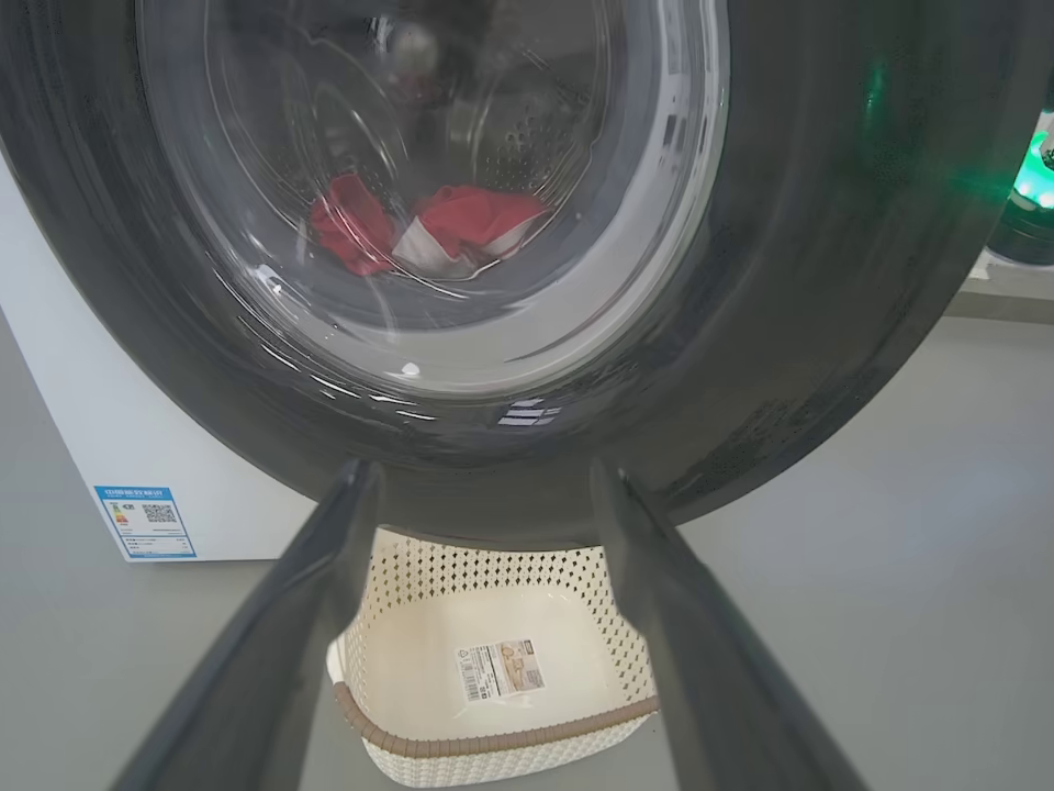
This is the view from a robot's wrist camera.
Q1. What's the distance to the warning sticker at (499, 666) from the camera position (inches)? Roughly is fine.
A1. 20 in.

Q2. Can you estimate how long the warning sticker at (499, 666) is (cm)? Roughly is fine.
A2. 7 cm.

